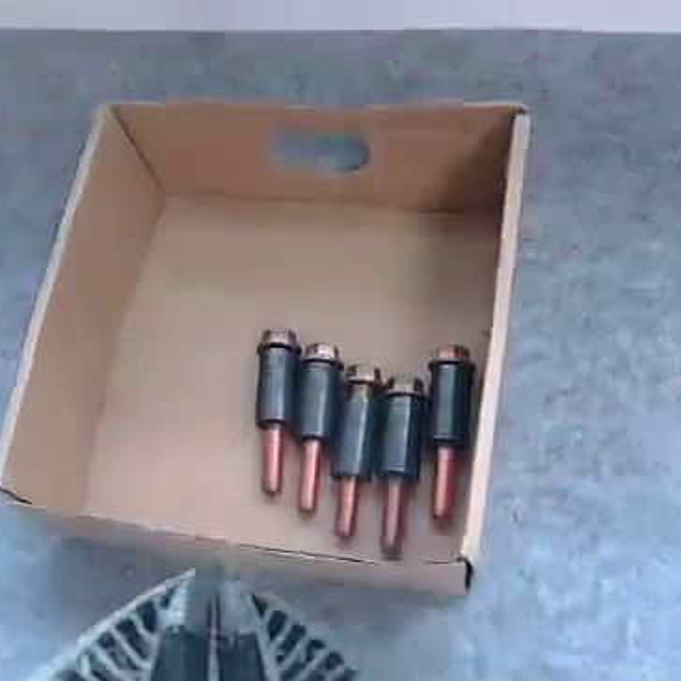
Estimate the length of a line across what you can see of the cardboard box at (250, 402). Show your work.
Physical size ≈ 19.6 cm
Edge pixels: (230, 562), (288, 106)
Apparent size = √((288 − 230)² + (562 − 106)²) = 460 px
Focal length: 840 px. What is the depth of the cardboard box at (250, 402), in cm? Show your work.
Depth = focal length × physical size / apparent size = 840 × 19.6 / 460 = 35.8 cm
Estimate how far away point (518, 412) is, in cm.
36.0
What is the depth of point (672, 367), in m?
0.350
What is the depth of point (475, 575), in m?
0.342
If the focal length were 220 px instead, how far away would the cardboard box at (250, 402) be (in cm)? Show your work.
Depth = focal length × physical size / apparent size = 220 × 19.6 / 460 = 9.4 cm
